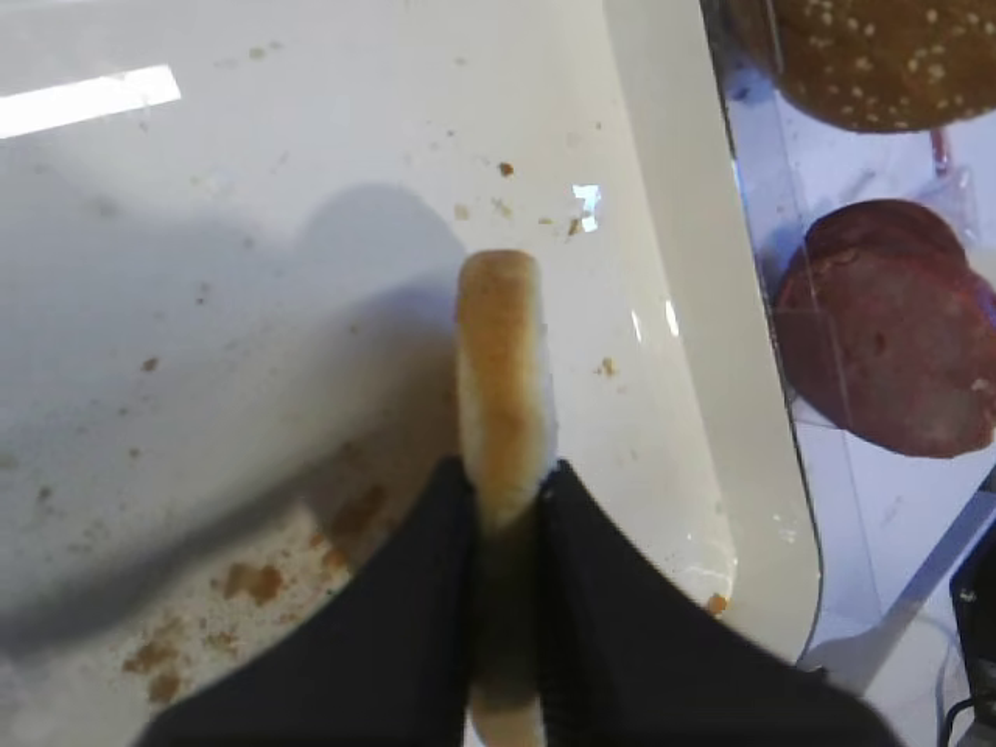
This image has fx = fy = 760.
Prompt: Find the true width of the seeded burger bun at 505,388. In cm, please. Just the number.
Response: 1.4

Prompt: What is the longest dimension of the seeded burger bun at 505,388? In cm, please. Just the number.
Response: 4.2

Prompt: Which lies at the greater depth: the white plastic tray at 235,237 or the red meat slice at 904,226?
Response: red meat slice

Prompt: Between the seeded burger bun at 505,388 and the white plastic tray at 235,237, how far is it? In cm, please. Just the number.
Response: 6.7

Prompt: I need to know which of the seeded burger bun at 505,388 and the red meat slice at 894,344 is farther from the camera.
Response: red meat slice

